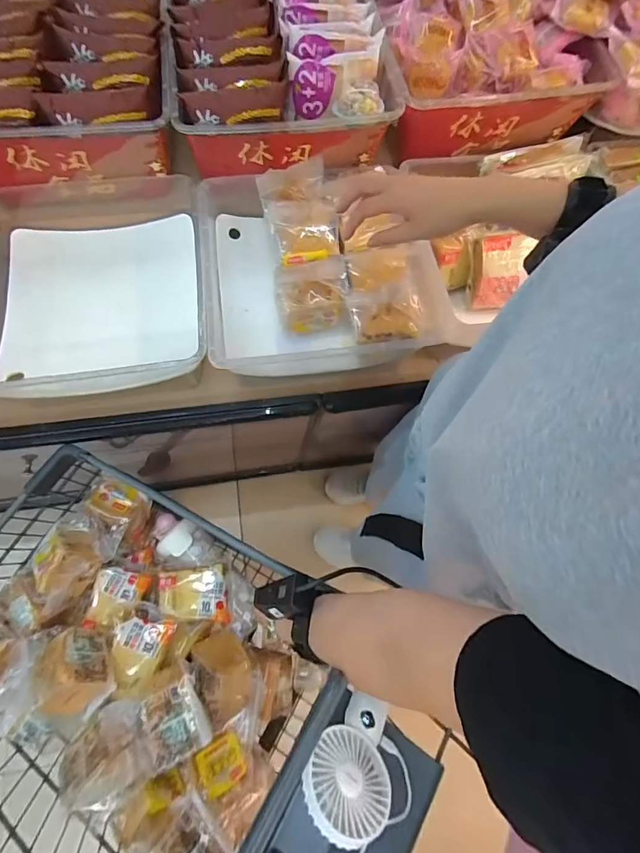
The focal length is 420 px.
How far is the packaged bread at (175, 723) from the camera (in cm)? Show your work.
Endpoints: (157, 688), (185, 760)
Actual span ≈ 10.4 cm
Apparent span = sqrt((185 - 157)^2 + (760 - 688)^2) = 77 px
Depth = focal length * actual span / apparent span = 420 * 10.4 / 77 = 56.7 cm
